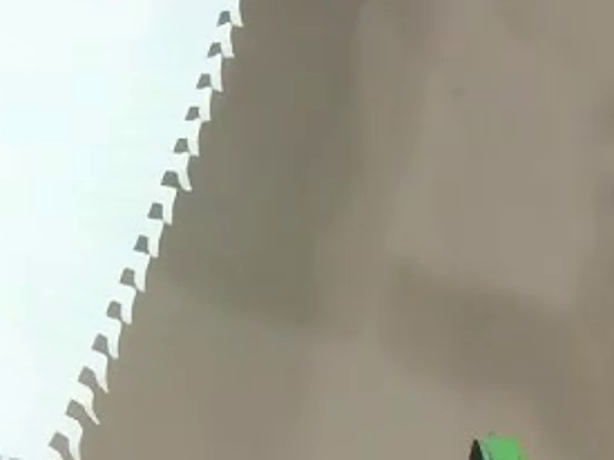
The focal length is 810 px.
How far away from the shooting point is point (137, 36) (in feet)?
0.742

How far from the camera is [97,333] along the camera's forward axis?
18.8 centimetres

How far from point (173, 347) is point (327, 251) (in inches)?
4.06

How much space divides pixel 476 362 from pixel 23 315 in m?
0.212

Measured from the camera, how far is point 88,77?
0.744 ft

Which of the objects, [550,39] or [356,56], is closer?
[550,39]

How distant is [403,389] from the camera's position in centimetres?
36.5

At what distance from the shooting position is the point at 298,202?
384 millimetres

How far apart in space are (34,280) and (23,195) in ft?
0.089

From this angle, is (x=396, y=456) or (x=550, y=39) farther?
(x=396, y=456)

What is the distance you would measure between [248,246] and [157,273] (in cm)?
5.8

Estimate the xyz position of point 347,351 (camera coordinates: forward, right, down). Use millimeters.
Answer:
(376, 19, 57)

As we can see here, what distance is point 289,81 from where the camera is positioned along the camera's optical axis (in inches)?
15.10

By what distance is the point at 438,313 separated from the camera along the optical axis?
1.169ft

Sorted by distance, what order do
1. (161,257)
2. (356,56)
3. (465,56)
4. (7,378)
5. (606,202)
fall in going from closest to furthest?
(7,378) → (606,202) → (465,56) → (356,56) → (161,257)

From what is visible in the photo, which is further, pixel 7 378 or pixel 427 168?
pixel 427 168

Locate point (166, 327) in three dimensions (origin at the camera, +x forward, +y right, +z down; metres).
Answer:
(0.421, -0.074, 0.051)

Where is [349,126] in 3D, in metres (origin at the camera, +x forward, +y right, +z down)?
(0.371, 0.020, -0.048)

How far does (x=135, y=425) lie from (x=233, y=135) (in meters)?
0.169

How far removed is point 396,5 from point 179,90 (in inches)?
7.38

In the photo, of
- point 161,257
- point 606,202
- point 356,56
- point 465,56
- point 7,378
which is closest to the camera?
point 7,378

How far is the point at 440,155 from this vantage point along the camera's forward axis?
1.157ft

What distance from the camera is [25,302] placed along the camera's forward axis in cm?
20.3
